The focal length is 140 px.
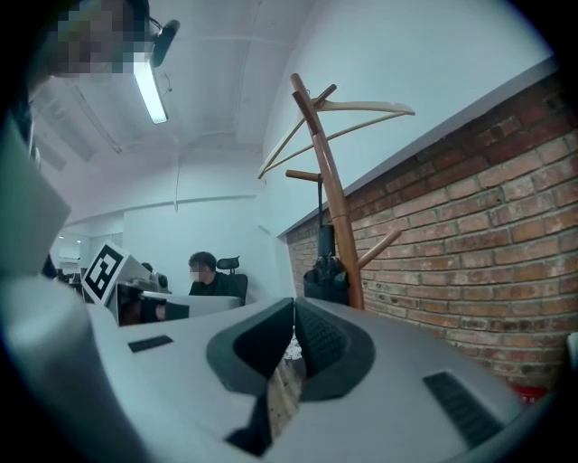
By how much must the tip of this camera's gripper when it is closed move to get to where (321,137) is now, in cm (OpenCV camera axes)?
(6.8, -24.6, 14.5)

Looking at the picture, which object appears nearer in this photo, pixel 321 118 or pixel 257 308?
pixel 257 308

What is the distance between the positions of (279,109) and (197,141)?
1549 millimetres

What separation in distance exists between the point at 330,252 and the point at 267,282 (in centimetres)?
185.1

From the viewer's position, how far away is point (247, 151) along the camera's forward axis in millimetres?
2224

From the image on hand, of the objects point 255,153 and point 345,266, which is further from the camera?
point 255,153

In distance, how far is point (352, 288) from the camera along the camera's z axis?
21.1 centimetres

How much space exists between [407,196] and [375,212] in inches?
7.21

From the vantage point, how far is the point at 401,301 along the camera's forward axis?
19.43 inches

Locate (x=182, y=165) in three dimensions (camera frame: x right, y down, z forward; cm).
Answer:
(-182.7, -108.1, 178.1)

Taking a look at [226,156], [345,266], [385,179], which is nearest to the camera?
[345,266]

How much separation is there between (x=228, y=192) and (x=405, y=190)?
215.3 centimetres

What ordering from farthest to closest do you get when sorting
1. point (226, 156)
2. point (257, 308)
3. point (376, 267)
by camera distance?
point (226, 156) > point (376, 267) > point (257, 308)

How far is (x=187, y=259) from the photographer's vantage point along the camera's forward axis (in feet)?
5.20

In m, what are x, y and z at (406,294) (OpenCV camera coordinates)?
(0.510, 0.288, 0.472)

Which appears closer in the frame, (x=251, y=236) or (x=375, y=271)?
(x=375, y=271)

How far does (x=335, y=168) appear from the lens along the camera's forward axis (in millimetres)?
247

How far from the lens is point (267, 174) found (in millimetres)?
2073

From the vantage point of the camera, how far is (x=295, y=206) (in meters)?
1.19

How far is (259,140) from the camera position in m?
2.15

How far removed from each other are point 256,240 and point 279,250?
1.237 feet

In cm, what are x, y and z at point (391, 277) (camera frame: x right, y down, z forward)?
(47.2, 22.6, 55.2)

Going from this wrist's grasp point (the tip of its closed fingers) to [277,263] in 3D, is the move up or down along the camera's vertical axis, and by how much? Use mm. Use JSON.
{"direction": "down", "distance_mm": 431}

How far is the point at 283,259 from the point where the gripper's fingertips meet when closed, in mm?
1888

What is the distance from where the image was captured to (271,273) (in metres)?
1.93

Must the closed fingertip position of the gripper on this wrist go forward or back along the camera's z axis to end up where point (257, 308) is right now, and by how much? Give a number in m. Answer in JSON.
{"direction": "back", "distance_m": 0.023}

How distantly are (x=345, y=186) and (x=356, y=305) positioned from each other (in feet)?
1.81
